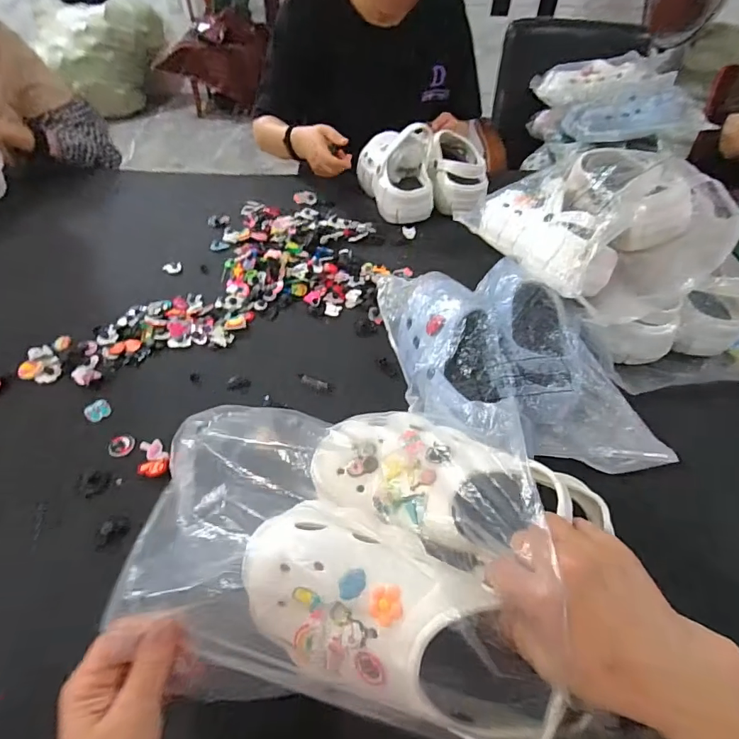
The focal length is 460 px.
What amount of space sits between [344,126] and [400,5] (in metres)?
0.277

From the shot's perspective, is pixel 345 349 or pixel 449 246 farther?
pixel 449 246

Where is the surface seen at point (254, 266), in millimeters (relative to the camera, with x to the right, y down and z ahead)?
(-180, -162, 726)

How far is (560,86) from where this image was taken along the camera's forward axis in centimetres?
144.9

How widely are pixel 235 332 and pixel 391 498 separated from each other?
371 mm

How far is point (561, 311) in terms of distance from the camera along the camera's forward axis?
537mm

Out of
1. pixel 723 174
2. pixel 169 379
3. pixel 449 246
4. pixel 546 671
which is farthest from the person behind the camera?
pixel 723 174

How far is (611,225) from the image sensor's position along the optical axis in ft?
1.672

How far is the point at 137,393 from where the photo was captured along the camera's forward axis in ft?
1.889

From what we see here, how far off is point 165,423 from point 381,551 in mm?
336

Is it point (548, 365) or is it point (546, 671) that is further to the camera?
point (548, 365)

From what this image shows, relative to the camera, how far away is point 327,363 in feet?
2.022

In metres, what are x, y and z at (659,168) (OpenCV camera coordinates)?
(0.339, -0.234, 0.524)

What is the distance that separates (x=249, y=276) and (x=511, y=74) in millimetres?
1447

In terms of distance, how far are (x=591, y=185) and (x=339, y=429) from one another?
0.448 m

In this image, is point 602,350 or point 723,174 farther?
point 723,174

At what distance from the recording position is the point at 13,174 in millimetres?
881

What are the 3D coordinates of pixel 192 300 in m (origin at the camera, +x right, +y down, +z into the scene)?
(-0.263, -0.103, 0.691)

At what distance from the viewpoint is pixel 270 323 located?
0.666 m

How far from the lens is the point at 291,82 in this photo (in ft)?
3.398

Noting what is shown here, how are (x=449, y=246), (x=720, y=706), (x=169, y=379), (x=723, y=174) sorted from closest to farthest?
1. (x=720, y=706)
2. (x=169, y=379)
3. (x=449, y=246)
4. (x=723, y=174)

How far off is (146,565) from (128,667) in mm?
59

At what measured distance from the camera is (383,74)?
1083mm
